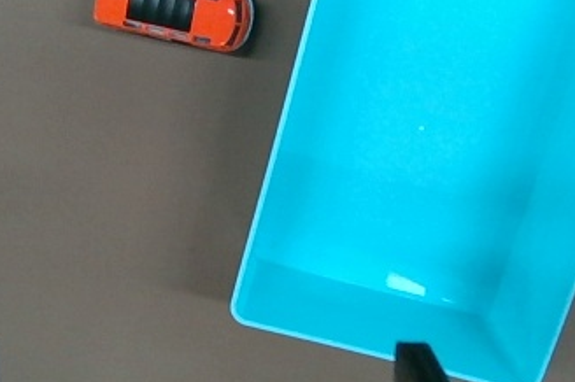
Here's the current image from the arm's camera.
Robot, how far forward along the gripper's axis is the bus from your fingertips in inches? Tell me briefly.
The bus is 14.3 in ahead.
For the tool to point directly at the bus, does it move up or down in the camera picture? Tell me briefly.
Up.
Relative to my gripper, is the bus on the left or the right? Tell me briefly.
My answer: left.
